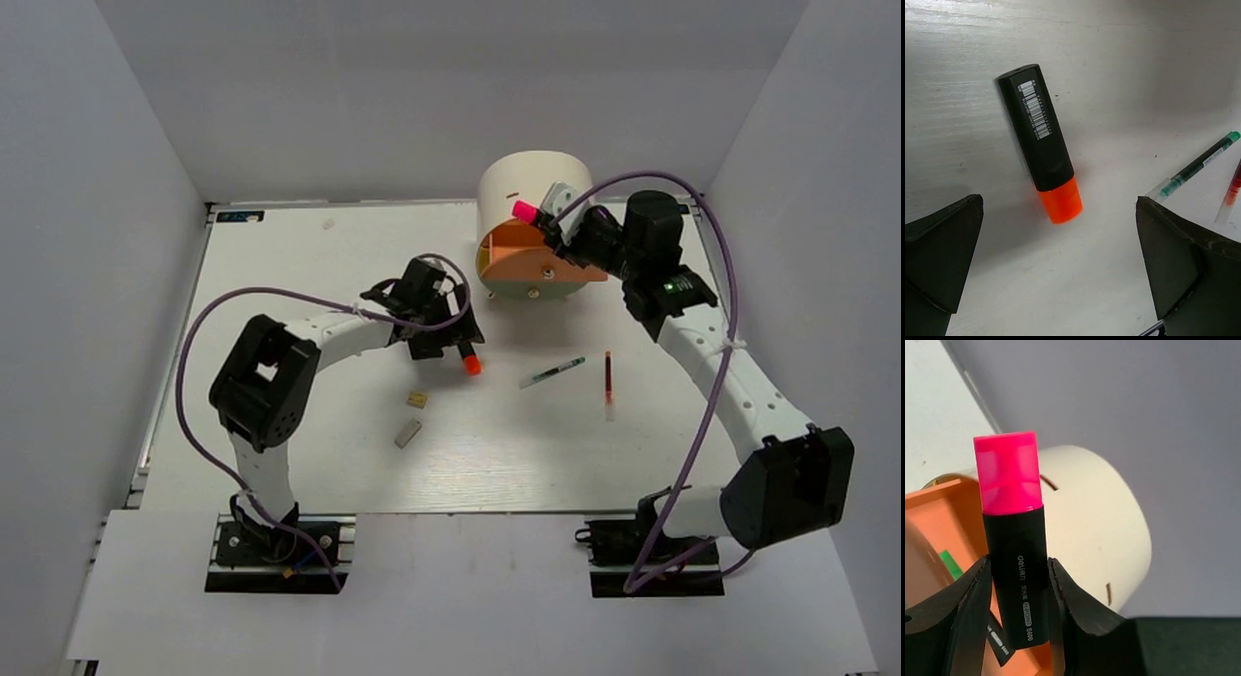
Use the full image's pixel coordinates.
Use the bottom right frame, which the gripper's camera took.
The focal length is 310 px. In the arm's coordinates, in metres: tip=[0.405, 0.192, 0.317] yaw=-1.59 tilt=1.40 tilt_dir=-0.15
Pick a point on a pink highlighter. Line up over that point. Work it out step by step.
Pink highlighter: pixel (1015, 565)
Going straight down, the gripper lands at: (1019, 565)
Offset right in the picture: about -0.008 m
Offset up in the picture: about -0.004 m
Picture right, in the arm's axes = (cos(yaw), sin(yaw)) = (cos(-1.59), sin(-1.59)) = (-0.019, -1.000)
Picture up, in the arm's axes = (-sin(yaw), cos(yaw)) = (1.000, -0.019)
Move = offset right * picture right + offset up * picture up = -0.008 * (-0.019, -1.000) + (-0.004) * (1.000, -0.019) = (-0.004, 0.008) m
Target = tip + move = (0.405, 0.192) + (-0.004, 0.008) = (0.401, 0.200) m
Distance to move = sqrt((-0.004)^2 + 0.008^2) = 0.009 m
Lined up before moving (within 0.02 m)? 0.009 < 0.02, so yes
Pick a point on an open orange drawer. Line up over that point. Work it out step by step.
Open orange drawer: pixel (931, 517)
Going straight down, the gripper lands at: (1019, 565)
Offset right in the picture: about -0.013 m
Offset up in the picture: about 0.075 m
Picture right, in the arm's axes = (cos(yaw), sin(yaw)) = (cos(-1.59), sin(-1.59)) = (-0.019, -1.000)
Picture up, in the arm's axes = (-sin(yaw), cos(yaw)) = (1.000, -0.019)
Move = offset right * picture right + offset up * picture up = -0.013 * (-0.019, -1.000) + 0.075 * (1.000, -0.019) = (0.075, 0.012) m
Target = tip + move = (0.405, 0.192) + (0.075, 0.012) = (0.480, 0.204) m
Distance to move = sqrt(0.075^2 + 0.012^2) = 0.076 m
Lined up before moving (within 0.02 m)? 0.076 >= 0.02, so no
